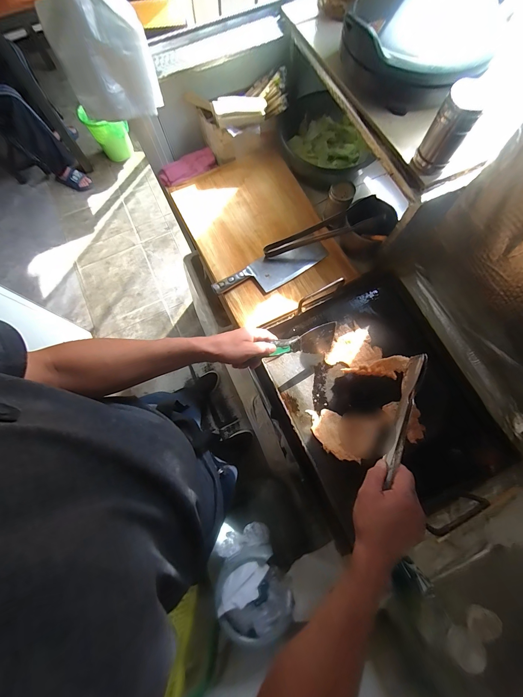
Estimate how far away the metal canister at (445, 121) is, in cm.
46.4
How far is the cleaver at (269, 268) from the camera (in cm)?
69.0
